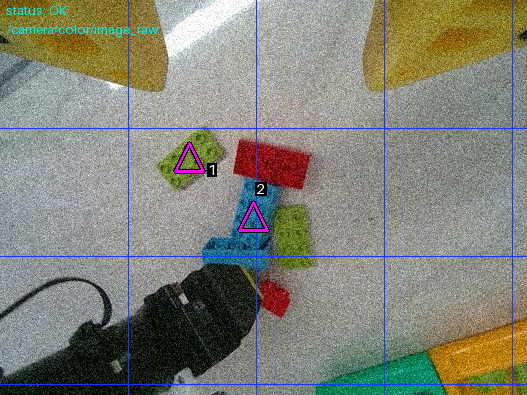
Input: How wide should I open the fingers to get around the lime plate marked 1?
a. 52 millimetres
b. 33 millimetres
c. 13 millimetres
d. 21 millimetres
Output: b
